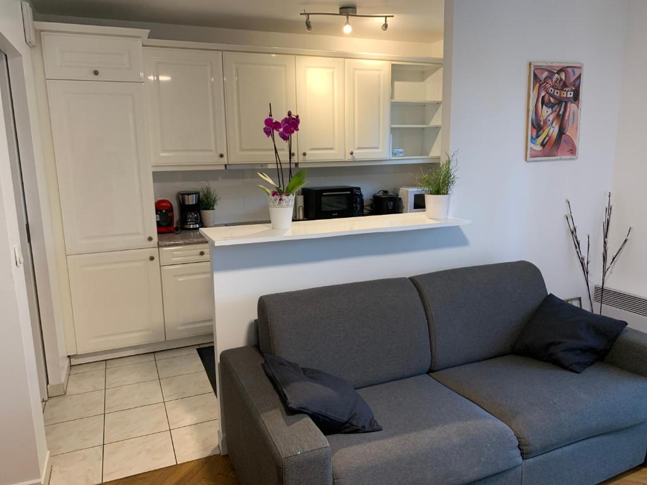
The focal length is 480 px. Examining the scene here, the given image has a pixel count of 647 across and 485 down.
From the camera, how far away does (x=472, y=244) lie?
298cm

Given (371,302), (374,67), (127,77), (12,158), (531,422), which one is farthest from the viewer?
(374,67)

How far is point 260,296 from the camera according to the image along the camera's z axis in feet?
7.95

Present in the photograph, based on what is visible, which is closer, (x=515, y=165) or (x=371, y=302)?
(x=371, y=302)

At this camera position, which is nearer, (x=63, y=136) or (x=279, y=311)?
(x=279, y=311)

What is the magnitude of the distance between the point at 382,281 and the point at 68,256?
2237mm

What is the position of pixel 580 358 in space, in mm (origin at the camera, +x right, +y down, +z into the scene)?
(1239, 559, 2328)

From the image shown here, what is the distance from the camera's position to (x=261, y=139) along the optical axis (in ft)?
12.9

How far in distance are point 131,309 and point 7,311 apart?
152cm

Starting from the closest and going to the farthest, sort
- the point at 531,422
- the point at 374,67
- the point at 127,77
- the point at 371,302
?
the point at 531,422 < the point at 371,302 < the point at 127,77 < the point at 374,67

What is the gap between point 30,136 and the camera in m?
2.85

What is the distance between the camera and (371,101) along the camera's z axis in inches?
167

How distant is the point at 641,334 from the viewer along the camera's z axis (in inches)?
94.2

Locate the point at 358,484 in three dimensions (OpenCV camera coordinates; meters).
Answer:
(0.12, 0.82, 1.63)

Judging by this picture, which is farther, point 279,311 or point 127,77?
point 127,77

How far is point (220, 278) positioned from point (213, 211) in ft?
5.93

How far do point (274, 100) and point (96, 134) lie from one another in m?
1.38

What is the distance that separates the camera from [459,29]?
2703mm

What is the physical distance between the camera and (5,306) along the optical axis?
6.76 ft

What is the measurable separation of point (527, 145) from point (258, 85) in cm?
208

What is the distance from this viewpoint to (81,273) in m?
3.38

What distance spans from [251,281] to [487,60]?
6.12ft

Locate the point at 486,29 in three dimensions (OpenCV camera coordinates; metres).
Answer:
(0.94, -1.23, 2.78)
